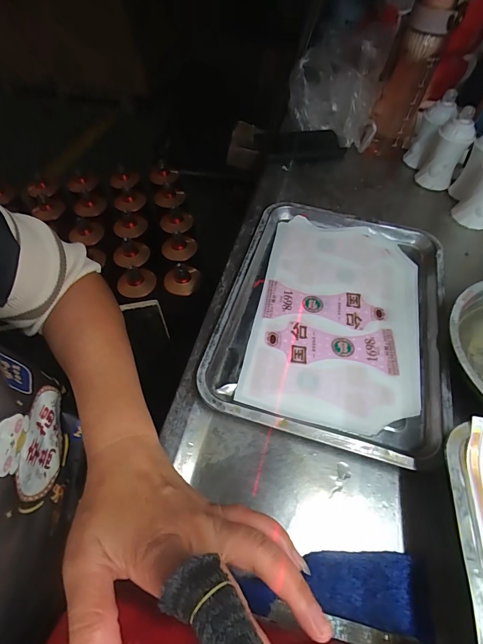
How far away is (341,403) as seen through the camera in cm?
36.3

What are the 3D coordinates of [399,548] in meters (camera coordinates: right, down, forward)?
(0.136, 0.194, 0.293)

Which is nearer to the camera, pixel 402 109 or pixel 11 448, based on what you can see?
pixel 11 448

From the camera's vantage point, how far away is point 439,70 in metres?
0.76

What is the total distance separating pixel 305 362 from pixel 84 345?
23.1 cm

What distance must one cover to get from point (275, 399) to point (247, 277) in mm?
167

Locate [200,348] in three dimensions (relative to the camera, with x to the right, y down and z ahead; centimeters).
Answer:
(-4.7, 3.0, 39.2)

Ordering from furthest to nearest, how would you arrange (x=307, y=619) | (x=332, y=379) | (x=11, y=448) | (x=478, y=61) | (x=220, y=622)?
(x=478, y=61) > (x=332, y=379) > (x=11, y=448) > (x=307, y=619) > (x=220, y=622)

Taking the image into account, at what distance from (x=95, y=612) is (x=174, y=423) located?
180 mm

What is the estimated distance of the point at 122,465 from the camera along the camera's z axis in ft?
0.73

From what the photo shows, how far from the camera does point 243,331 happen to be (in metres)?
0.41

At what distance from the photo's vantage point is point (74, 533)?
0.19 meters

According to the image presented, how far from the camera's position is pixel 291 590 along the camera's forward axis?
181mm

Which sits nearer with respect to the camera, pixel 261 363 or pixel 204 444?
pixel 204 444

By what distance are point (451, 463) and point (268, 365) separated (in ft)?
0.61

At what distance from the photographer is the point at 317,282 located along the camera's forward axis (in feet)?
1.51

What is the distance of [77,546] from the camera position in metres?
0.19

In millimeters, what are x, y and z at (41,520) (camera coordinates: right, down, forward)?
(-157, 155, 268)

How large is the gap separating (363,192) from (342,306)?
278mm

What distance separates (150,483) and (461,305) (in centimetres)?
36.4

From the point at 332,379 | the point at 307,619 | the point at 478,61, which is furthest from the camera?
the point at 478,61

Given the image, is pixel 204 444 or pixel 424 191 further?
pixel 424 191

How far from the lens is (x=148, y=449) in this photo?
0.794ft
